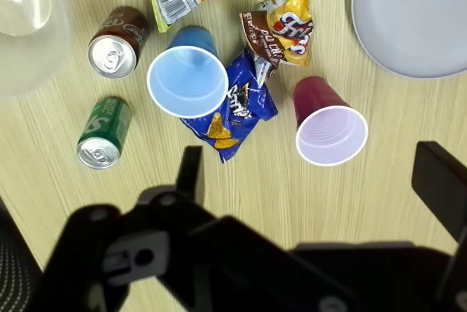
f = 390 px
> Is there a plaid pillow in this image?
nope
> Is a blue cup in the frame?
yep
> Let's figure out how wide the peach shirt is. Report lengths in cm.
not in this picture
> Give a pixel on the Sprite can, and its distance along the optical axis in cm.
(106, 121), 53 centimeters
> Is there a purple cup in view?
yep
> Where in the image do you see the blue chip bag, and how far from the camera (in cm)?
(245, 114), 56 centimeters
